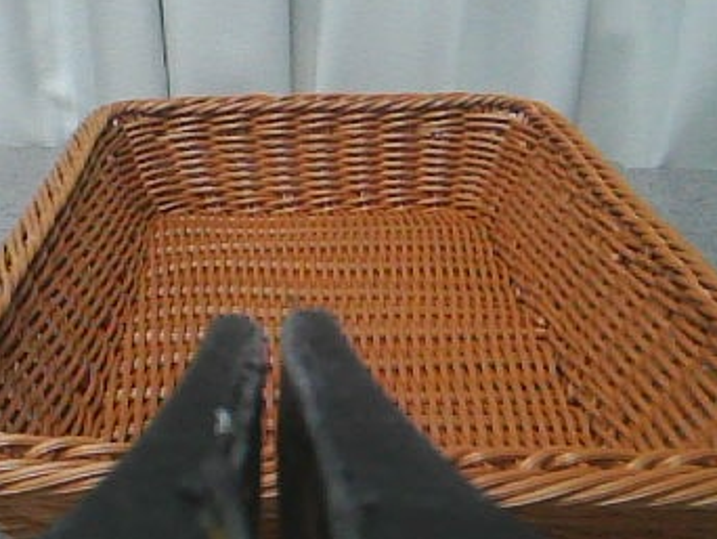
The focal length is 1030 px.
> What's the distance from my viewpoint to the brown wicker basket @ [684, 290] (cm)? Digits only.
35.5
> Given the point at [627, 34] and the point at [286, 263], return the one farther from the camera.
point at [627, 34]
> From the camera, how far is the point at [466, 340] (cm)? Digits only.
42.1
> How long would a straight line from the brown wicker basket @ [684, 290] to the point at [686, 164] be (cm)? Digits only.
35.3
